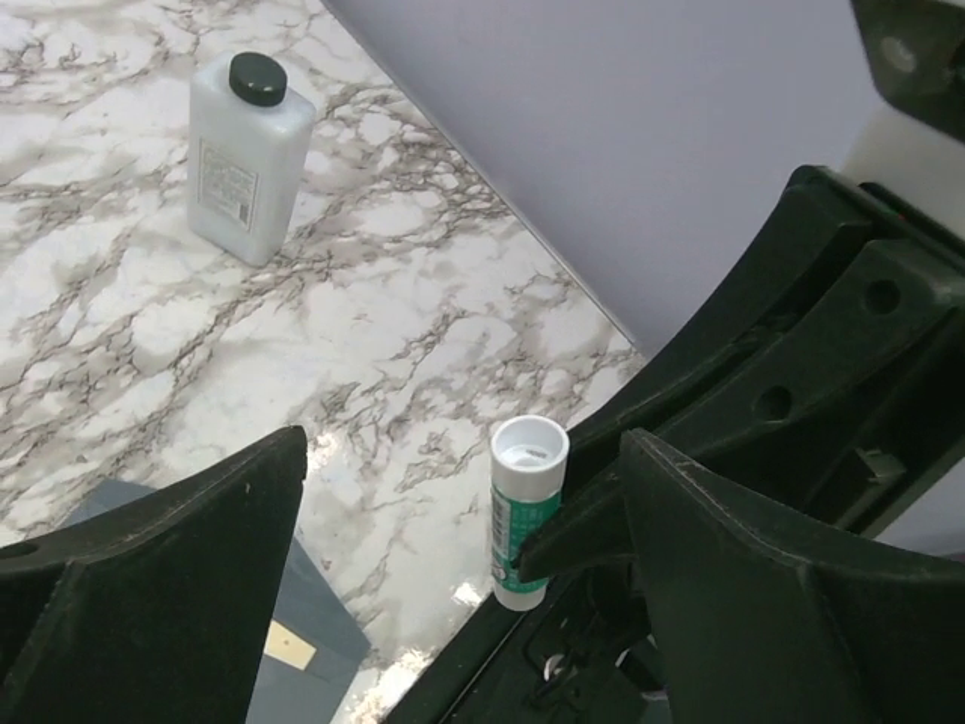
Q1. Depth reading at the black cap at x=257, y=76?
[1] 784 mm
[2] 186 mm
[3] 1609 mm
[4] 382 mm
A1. [4]

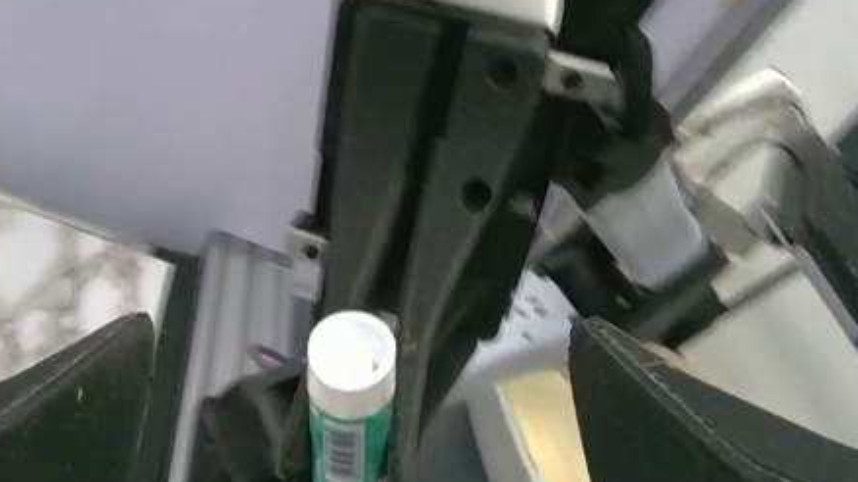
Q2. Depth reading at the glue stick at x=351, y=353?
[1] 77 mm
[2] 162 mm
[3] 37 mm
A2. [2]

